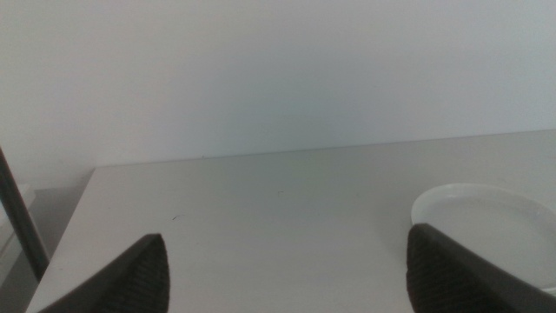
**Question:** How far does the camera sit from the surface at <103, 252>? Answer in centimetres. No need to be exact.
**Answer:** 48 cm

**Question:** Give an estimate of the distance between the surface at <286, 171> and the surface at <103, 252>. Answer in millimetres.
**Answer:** 293 mm

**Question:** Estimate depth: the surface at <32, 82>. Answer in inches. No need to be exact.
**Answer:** 23 in

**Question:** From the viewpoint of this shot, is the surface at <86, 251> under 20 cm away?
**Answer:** No

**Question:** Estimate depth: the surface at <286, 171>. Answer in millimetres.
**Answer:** 646 mm

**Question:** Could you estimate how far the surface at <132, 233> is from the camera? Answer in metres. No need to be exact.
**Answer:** 0.51 m

